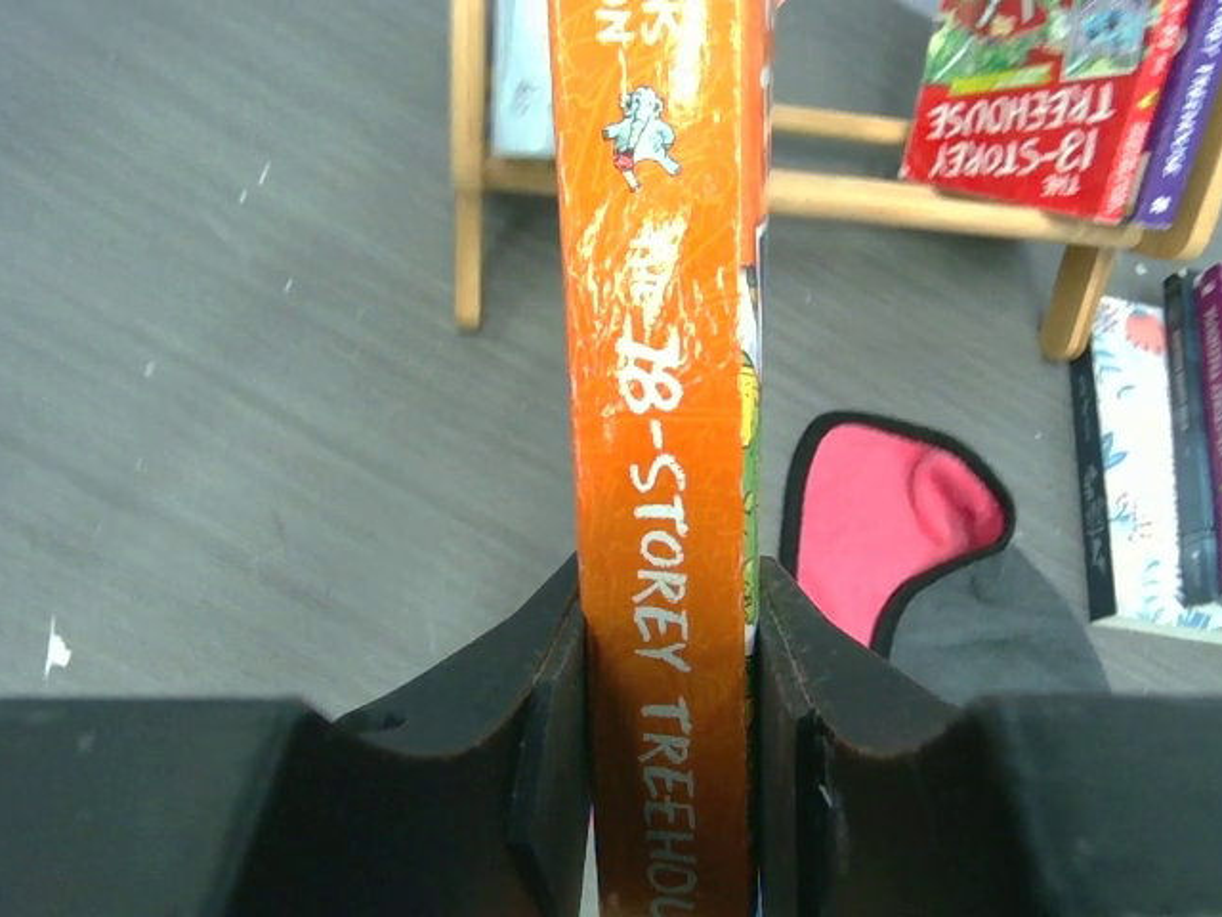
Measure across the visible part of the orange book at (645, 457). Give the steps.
Real span ≈ 2.1 cm
Edge pixels: (575, 457), (755, 457)
Apparent span = 755 - 575 = 180 px
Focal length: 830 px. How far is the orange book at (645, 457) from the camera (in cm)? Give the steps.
Distance = focal length × real span / apparent span = 830 × 2.1 / 180 = 9.7 cm
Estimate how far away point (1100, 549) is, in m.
0.443
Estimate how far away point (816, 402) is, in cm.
45.0
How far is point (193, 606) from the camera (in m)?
0.346
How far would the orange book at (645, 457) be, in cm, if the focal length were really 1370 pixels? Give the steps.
Distance = focal length × real span / apparent span = 1370 × 2.1 / 180 = 16.0 cm
